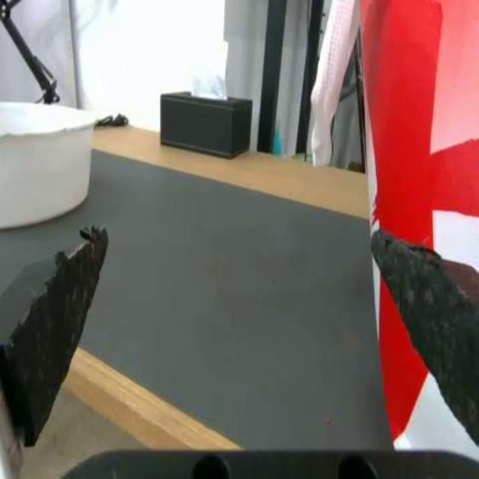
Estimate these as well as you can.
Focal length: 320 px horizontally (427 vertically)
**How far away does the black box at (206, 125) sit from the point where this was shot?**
Close to 29.9 in.

